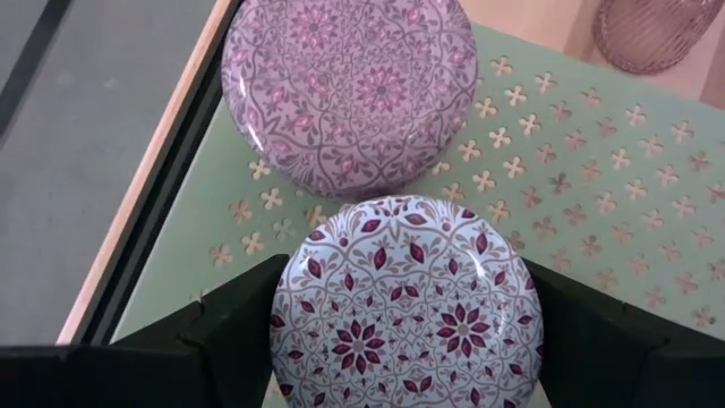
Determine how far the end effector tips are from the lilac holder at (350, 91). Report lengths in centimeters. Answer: 5.5
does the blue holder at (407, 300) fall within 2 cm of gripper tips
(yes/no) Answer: no
